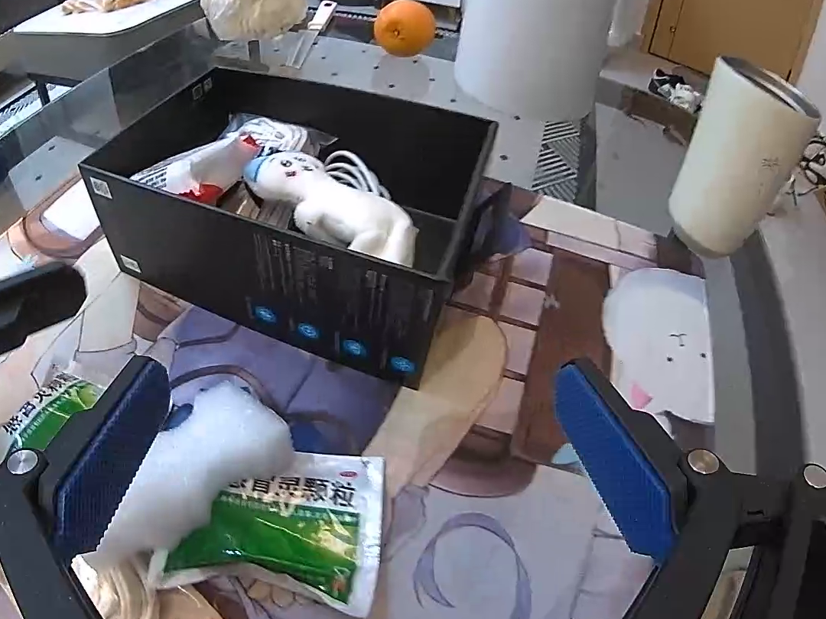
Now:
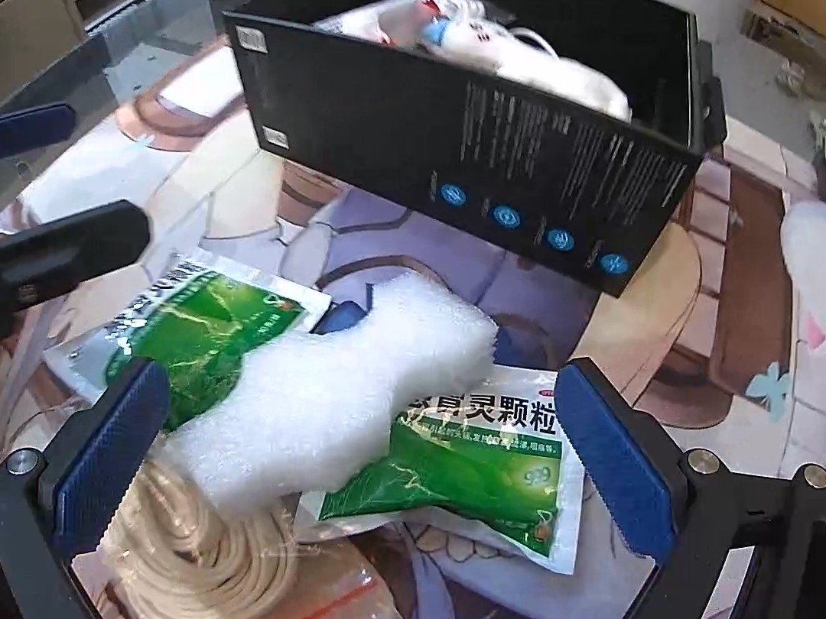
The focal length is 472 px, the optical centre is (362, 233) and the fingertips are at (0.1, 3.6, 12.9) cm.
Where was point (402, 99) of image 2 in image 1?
[211, 242]
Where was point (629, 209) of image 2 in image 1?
[399, 323]
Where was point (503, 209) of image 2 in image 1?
[304, 325]
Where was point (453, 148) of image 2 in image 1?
[255, 280]
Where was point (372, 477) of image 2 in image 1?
[200, 540]
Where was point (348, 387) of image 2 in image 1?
[172, 473]
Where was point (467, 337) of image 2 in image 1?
[266, 434]
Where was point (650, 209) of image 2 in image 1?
[416, 323]
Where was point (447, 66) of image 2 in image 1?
[244, 213]
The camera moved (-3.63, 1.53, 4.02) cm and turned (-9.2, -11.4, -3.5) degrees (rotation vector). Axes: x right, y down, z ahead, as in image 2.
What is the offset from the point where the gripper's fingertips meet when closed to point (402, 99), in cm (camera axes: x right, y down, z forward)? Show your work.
Match in image 1: (211, 242)
Lens distortion: too large to triangulate
Estimated depth ≈ 15.1 cm
Right of the camera = (x - centre x) * depth / focal length = (402 - 362) * 15.1 / 472 = 1.3 cm
Down from the camera = (y - centre y) * depth / focal length = (99 - 233) * 15.1 / 472 = -4.3 cm
Offset = (right, down, depth) - fingertips = (1.3, -4.3, 15.1) - (0.1, 3.6, 12.9) = (1.2, -7.9, 2.2) cm
Would closing now pinch that exact spot? no
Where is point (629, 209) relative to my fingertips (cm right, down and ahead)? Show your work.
Match in image 1: (399, 323)
Lens distortion: too large to triangulate
Estimated depth ≈ 12.9 cm
Right of the camera ≈ 8.3 cm
Down from the camera ≈ -0.7 cm
Offset = (right, down, depth) - fingertips = (8.3, -0.7, 12.9) - (0.1, 3.6, 12.9) = (8.2, -4.3, 0.0) cm
Would closing now pinch that exact spot? no
